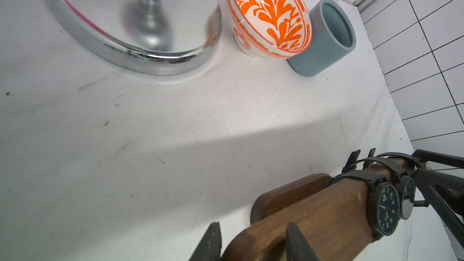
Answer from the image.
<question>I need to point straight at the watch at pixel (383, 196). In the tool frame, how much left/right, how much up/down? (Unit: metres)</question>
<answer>right: 0.107 m; down: 0.022 m</answer>
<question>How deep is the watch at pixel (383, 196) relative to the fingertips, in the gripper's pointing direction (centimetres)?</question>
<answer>approximately 4.3 cm</answer>
